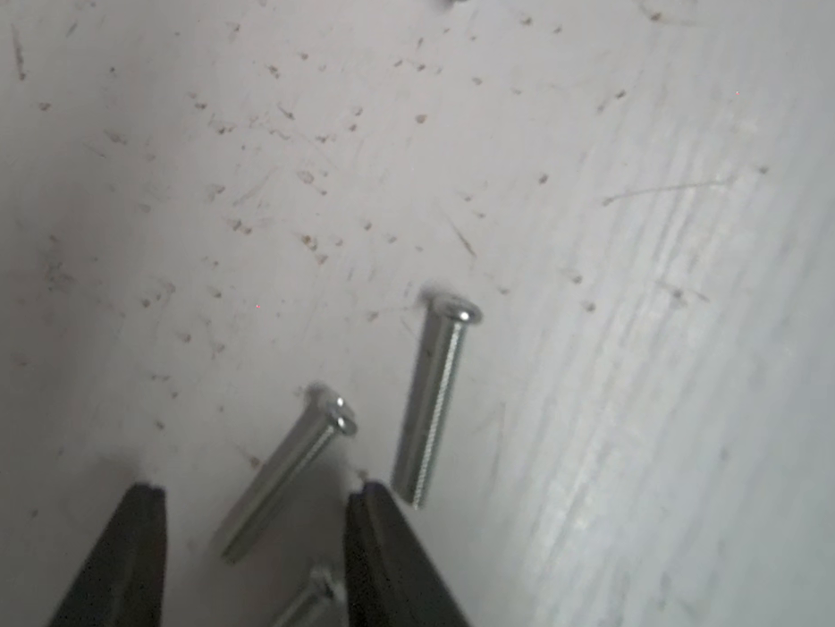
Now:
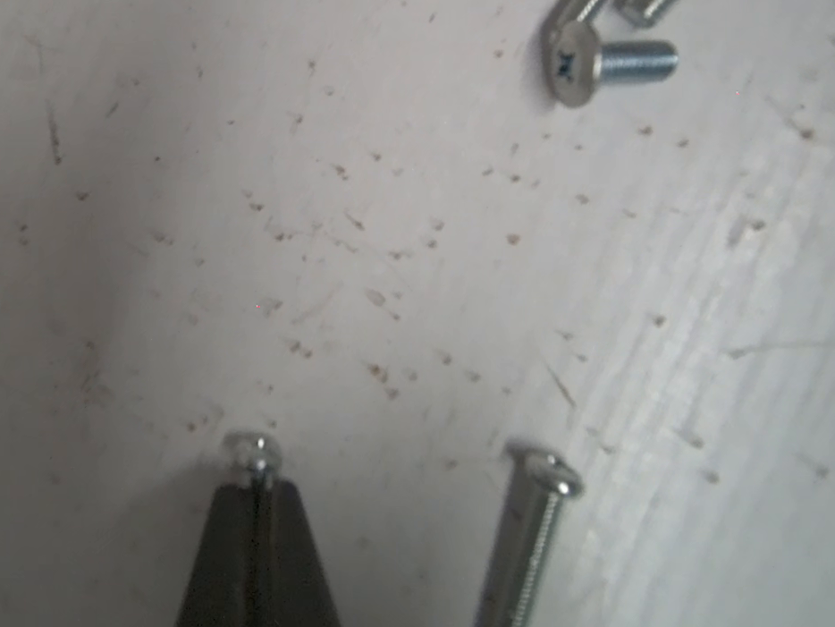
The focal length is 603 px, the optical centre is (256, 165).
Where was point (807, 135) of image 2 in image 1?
[656, 17]
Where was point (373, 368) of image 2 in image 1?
[304, 239]
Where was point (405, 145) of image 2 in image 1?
[328, 45]
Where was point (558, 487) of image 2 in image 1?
[460, 315]
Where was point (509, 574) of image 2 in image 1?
[424, 406]
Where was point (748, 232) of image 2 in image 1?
[612, 100]
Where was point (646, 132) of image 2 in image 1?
[528, 23]
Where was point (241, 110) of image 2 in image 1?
[186, 23]
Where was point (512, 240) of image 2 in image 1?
[420, 119]
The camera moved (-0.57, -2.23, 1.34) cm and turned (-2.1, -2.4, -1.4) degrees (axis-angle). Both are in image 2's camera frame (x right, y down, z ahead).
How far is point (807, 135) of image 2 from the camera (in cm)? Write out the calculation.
Same point in image 1: (656, 17)
Lens distortion: small, but non-square pixels can throw off triangulation
Depth ≈ 8.8 cm
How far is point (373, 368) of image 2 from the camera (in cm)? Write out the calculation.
Same point in image 1: (304, 239)
Lens distortion: small, but non-square pixels can throw off triangulation
Depth ≈ 9.8 cm
